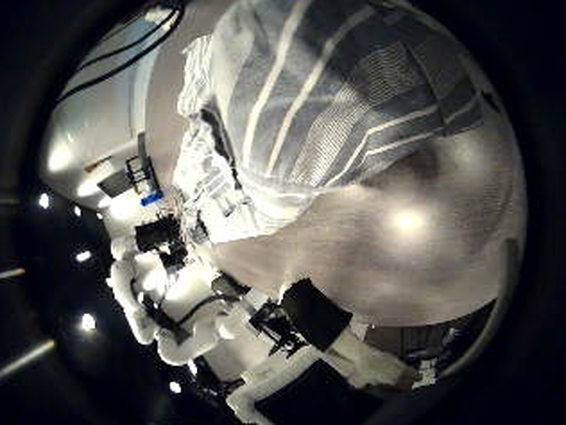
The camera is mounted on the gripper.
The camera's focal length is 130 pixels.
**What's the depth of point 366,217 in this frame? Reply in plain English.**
Looks like 5.2 inches.

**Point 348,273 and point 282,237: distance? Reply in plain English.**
approx 4.7 inches

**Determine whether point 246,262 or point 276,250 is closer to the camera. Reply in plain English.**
Should be point 276,250.

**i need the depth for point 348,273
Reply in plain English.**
About 7.1 inches.

